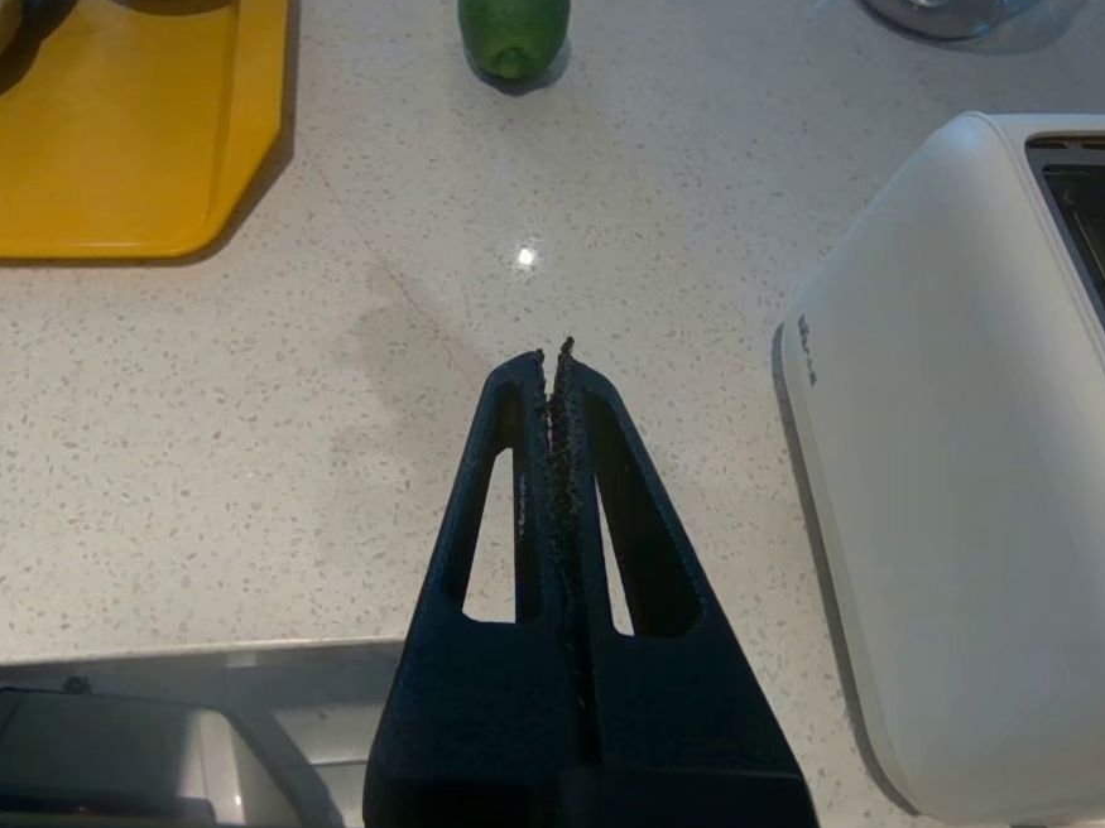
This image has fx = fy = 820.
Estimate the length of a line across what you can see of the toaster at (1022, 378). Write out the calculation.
Real size: about 22.5 cm
Opposite edges: (1022, 115), (1022, 823)
Apparent size = 823 - 115 = 708 px
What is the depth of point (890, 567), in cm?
29.5
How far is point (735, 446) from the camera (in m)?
0.37
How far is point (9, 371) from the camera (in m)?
0.37
